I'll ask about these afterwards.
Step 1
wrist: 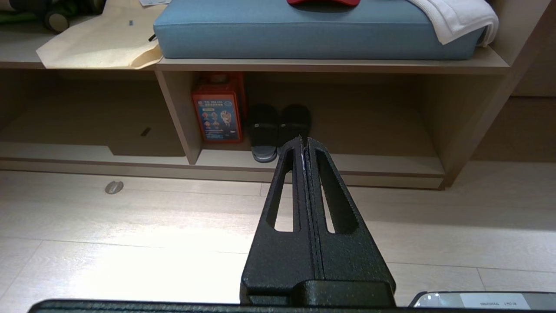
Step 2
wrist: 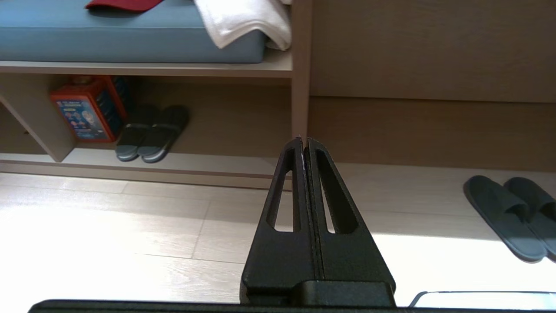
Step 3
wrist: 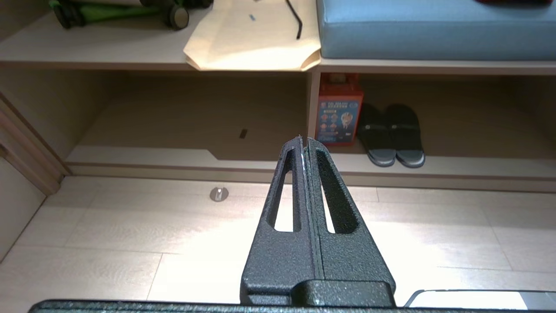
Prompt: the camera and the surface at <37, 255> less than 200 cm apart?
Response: yep

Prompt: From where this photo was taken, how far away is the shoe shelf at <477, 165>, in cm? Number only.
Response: 86.3

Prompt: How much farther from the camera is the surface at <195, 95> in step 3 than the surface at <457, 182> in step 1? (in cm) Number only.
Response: 18.6

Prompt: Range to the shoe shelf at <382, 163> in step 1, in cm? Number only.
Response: 89.3

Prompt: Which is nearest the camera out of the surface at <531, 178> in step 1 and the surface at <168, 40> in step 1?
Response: surface at <168, 40> in step 1

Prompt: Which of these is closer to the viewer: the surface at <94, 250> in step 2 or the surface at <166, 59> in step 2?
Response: surface at <166, 59> in step 2

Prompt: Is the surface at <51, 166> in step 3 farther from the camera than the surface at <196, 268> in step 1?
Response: yep

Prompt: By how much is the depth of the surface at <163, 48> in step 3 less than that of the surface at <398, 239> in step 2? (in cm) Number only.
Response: 12.8

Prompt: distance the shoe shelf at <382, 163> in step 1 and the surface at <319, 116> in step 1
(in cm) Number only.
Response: 29.9

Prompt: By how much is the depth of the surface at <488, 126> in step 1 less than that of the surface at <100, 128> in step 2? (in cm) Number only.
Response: 24.3

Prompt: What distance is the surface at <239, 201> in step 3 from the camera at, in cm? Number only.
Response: 87.5

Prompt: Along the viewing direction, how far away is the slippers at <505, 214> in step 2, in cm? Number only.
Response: 79.8

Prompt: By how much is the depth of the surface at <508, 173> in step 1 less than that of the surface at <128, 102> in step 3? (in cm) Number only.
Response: 15.3

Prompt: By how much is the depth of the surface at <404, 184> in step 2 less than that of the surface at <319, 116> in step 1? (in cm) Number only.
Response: 14.4

